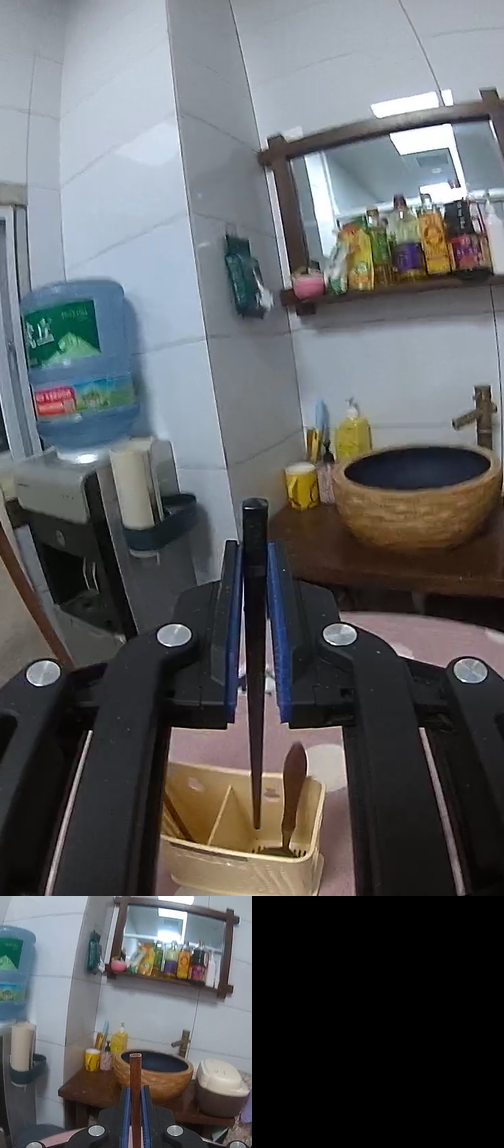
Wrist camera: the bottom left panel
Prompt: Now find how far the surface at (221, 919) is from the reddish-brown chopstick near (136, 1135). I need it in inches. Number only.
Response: 51.2

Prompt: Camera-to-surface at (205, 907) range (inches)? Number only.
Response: 40.8

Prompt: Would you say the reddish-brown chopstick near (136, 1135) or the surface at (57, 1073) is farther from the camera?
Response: surface at (57, 1073)

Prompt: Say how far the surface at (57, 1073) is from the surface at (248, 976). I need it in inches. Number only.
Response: 47.8

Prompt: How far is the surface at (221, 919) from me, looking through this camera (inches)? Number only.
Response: 40.7

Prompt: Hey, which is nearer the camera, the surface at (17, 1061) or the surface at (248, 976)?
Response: surface at (17, 1061)

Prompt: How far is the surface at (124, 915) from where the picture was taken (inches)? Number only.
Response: 44.7

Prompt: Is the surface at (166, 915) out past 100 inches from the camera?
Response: Nope

